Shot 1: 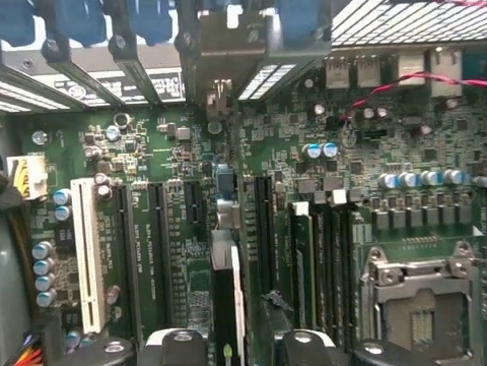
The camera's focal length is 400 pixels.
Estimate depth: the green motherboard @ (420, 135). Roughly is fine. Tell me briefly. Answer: Somewhere near 247 mm.
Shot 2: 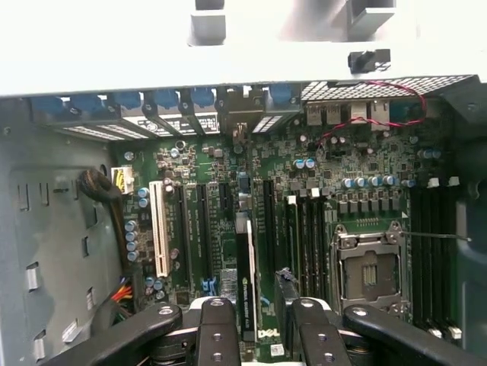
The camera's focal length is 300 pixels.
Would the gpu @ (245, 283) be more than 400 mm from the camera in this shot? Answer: nope
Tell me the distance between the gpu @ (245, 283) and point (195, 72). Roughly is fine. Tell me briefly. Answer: Around 135 mm, point to point.
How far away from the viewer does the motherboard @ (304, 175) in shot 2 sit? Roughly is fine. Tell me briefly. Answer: 283 mm or so.
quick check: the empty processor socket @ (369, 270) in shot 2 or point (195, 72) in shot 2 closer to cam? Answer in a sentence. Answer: Point (195, 72) in shot 2 is closer.
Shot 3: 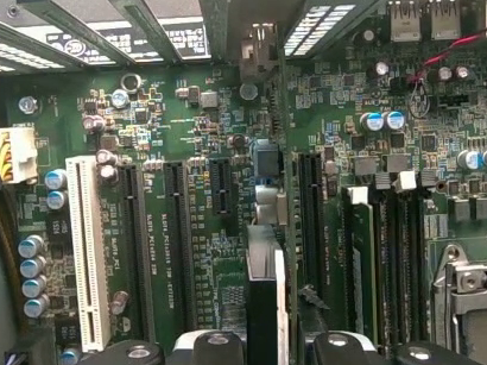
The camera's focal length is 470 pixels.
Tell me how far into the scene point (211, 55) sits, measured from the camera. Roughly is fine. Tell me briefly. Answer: About 200 mm.
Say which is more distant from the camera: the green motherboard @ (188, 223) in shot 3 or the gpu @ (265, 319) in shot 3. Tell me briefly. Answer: Probably the green motherboard.
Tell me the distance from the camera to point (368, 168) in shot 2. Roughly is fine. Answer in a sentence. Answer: Its depth is about 287 mm.
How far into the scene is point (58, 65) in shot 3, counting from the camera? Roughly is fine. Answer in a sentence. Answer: It's about 192 mm away.
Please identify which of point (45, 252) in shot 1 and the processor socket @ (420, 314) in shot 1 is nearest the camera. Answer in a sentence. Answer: Point (45, 252) in shot 1 is nearer.
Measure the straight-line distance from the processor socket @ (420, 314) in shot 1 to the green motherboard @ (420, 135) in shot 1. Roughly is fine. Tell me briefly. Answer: Just about 110 mm.
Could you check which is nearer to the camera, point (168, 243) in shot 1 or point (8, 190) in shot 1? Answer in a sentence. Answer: It looks like point (8, 190) in shot 1 is nearer.
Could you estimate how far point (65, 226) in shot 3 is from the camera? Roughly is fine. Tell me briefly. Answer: Roughly 216 mm from the viewpoint.
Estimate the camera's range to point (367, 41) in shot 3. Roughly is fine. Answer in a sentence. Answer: It's roughly 211 mm from the lens.
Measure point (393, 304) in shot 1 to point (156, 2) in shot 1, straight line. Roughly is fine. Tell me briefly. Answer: Around 220 mm.
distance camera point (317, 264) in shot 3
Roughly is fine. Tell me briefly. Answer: Maybe 218 mm.
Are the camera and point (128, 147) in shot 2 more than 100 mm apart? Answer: yep
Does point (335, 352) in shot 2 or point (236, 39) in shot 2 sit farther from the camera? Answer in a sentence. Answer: Point (236, 39) in shot 2 is more distant.
